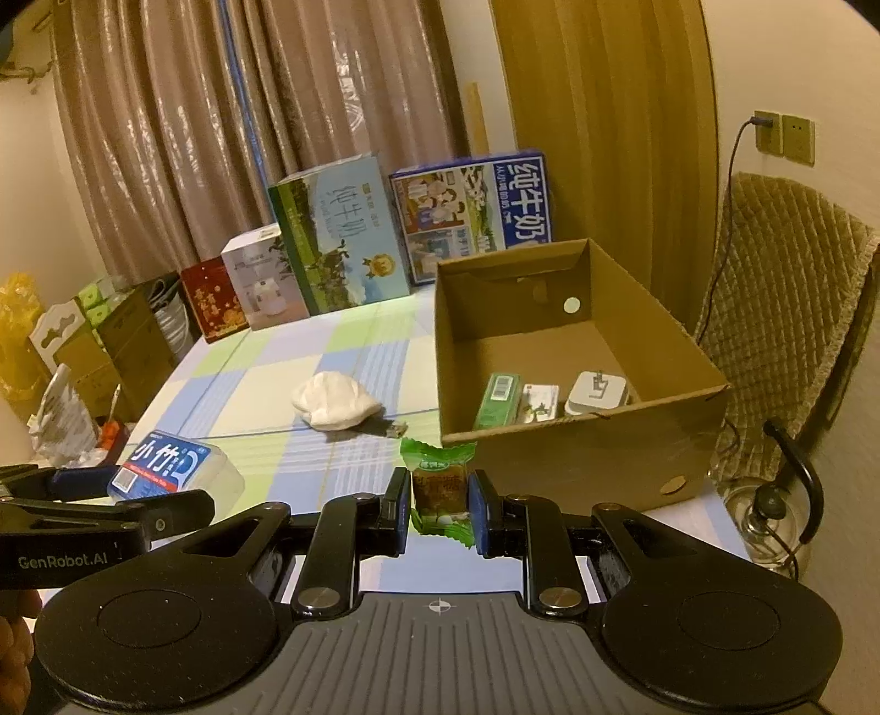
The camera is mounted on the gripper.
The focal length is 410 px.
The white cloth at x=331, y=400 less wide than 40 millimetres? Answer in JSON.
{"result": false}
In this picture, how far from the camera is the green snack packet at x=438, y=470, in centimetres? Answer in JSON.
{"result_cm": 14.3}
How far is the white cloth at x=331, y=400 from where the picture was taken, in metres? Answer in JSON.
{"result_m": 0.487}
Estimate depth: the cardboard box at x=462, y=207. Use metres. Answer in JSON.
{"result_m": 0.701}
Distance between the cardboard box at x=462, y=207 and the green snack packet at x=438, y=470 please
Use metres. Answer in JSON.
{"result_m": 0.659}
